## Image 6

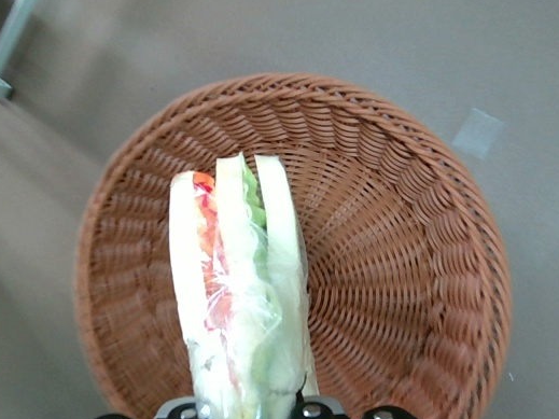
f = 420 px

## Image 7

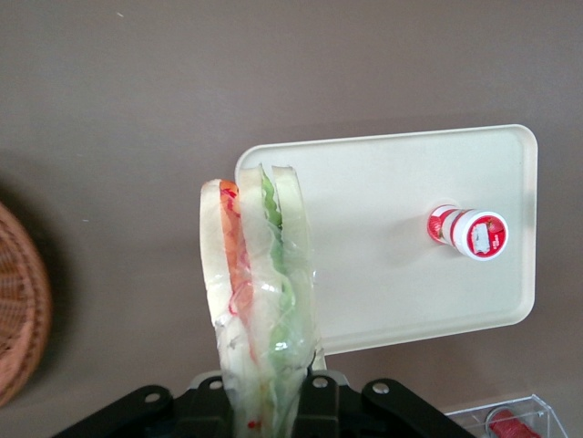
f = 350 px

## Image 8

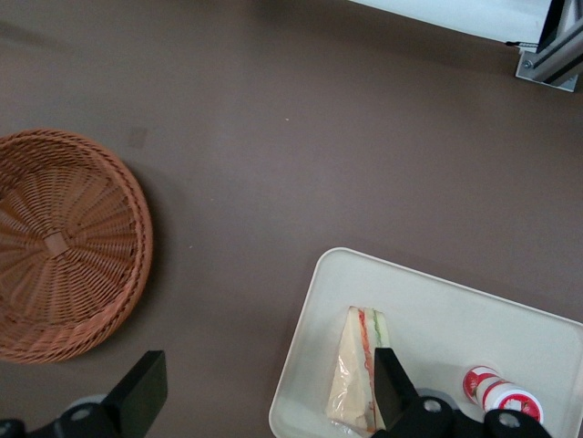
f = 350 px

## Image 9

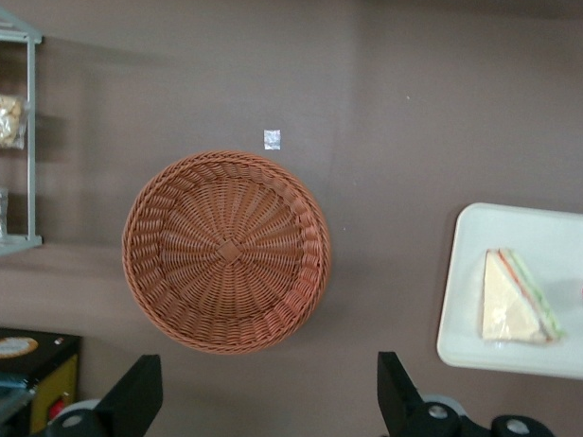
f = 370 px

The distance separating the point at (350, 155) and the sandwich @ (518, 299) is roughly 33.9 cm.
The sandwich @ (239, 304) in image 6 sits 12.5 cm from the camera.
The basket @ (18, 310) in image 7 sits 38.3 cm from the camera.
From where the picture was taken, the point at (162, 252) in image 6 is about 33.5 cm away.
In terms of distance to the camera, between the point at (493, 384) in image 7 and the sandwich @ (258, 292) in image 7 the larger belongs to the point at (493, 384) in image 7.
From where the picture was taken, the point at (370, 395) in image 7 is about 10.6 cm away.
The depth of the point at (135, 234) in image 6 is 32.2 cm.
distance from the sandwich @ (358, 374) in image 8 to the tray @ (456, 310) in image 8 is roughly 16.2 cm
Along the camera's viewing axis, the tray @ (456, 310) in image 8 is 46.7 cm out.
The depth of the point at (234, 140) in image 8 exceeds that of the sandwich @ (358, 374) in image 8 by 8.4 cm.
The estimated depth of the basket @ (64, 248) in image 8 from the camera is 48.2 cm.
